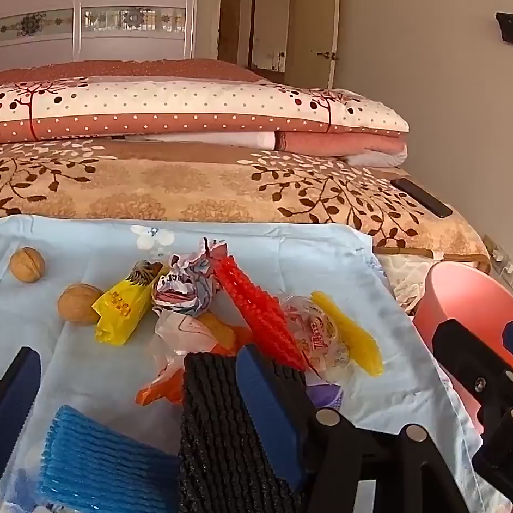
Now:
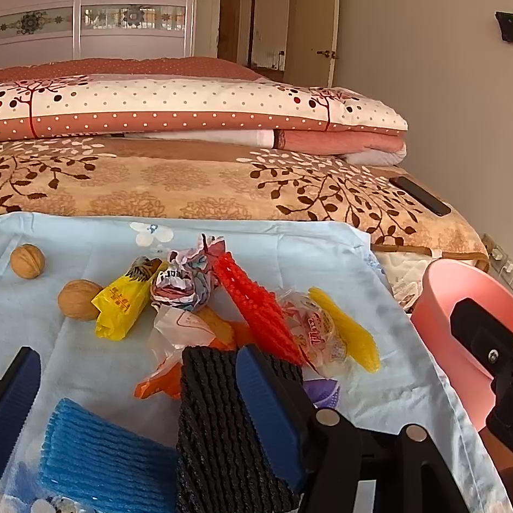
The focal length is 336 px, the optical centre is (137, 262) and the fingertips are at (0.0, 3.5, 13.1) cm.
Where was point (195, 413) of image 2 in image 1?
[197, 420]
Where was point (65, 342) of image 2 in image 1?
[65, 347]
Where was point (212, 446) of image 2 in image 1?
[214, 454]
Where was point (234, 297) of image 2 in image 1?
[237, 301]
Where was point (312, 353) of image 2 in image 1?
[315, 358]
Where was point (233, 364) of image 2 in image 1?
[235, 368]
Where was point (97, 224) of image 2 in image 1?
[97, 227]
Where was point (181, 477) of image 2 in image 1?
[183, 485]
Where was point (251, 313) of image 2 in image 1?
[253, 318]
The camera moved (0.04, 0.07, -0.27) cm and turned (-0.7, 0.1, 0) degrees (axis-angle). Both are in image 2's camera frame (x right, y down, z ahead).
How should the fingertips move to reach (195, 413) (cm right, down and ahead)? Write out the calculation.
In image 1: (197, 420)
Lens distortion: too large to triangulate
Depth by eye ≈ 15.3 cm
Right of the camera ≈ 2.9 cm
Down from the camera ≈ 7.5 cm
Offset = (right, down, depth) - fingertips = (2.9, 7.5, 15.3) - (0.0, 3.5, 13.1) = (2.9, 4.0, 2.2) cm
Between the fingers? no
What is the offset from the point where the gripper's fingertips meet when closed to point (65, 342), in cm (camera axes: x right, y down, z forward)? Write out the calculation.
In image 1: (65, 347)
Lens distortion: small
Without the rotation = (65, 347) rotated by (0.7, -0.1, 0) degrees = (65, 343)
Parallax in y = 343 - 342 = 1 px, too small to triangulate
Depth by eye ≈ 25.6 cm
Right of the camera ≈ -5.7 cm
Down from the camera ≈ 6.3 cm
Offset = (right, down, depth) - fingertips = (-5.7, 6.3, 25.6) - (0.0, 3.5, 13.1) = (-5.7, 2.8, 12.5) cm
Between the fingers? no
